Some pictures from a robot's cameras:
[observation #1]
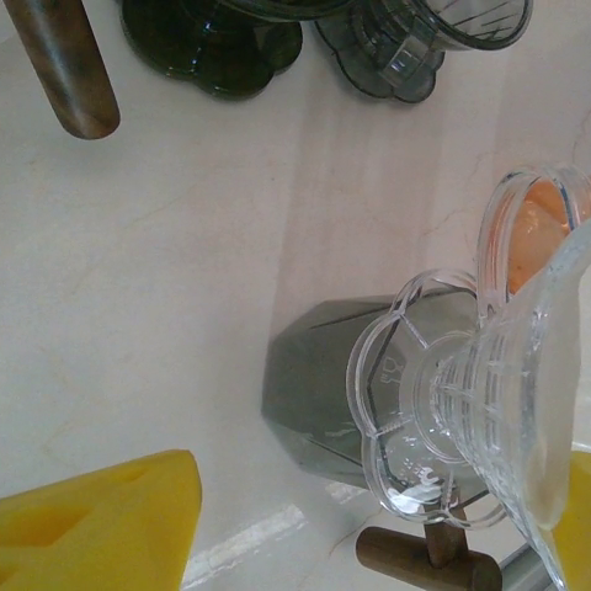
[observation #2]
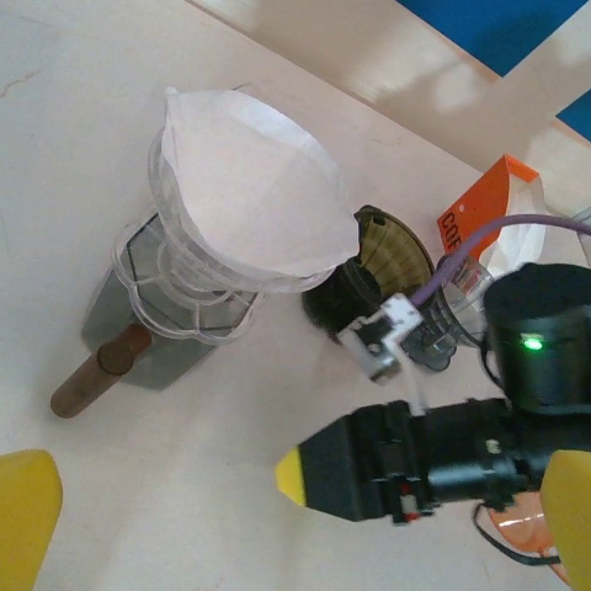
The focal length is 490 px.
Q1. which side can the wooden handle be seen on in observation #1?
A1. right

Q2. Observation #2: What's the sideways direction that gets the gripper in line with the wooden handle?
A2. left

